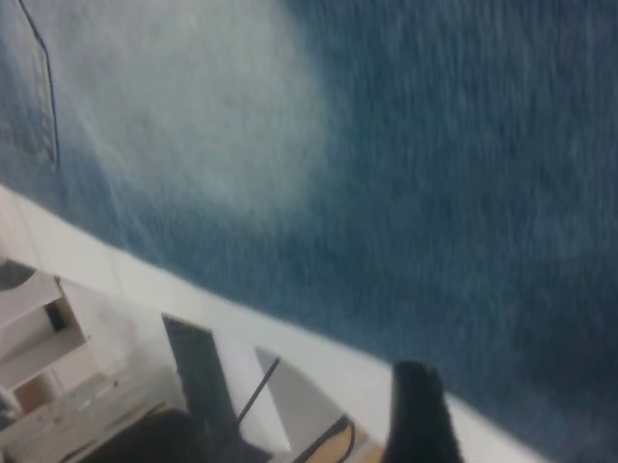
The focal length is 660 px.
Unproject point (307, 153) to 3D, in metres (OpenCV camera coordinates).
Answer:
(0.000, -0.021, 0.174)

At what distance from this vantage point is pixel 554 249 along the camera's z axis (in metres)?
0.135

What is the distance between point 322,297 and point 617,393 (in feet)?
0.329

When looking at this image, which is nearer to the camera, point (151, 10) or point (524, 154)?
point (524, 154)

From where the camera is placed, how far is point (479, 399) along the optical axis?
0.170 metres

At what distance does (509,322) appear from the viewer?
152 millimetres

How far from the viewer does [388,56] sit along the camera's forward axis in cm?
14.3

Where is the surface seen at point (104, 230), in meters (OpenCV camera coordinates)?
(-0.088, 0.000, 0.286)

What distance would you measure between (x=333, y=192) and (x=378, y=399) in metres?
0.077

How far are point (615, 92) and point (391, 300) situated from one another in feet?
0.270

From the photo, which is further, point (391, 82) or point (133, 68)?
point (133, 68)

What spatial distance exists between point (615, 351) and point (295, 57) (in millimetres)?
98

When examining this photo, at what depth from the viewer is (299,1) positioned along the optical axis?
0.503 feet

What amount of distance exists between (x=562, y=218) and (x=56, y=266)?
34.9 cm

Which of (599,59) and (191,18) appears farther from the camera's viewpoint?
(191,18)

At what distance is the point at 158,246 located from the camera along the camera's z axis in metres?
0.257

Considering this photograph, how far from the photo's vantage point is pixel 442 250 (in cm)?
15.6

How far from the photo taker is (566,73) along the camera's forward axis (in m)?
0.118

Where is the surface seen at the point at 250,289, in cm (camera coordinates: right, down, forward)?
(-2.0, 2.0, 22.6)

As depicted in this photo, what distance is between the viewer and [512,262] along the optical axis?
0.472ft
